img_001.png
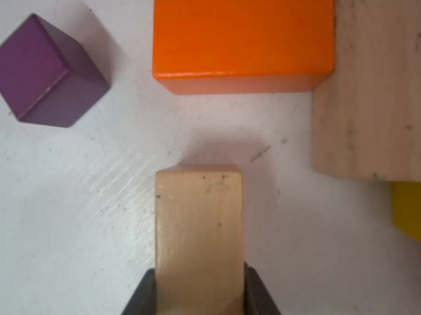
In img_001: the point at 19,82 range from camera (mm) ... 94
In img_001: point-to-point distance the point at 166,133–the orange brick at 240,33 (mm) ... 53
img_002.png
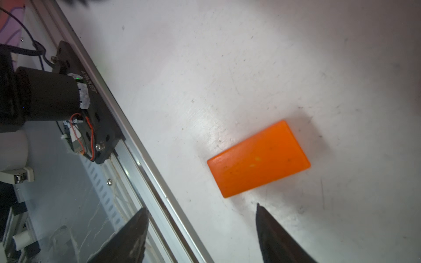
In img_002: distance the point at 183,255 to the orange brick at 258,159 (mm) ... 147
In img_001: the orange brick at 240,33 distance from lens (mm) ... 83
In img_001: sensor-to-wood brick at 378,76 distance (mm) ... 78
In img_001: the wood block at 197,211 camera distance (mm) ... 81
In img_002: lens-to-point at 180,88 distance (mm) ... 156
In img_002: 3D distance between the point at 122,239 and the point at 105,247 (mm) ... 7
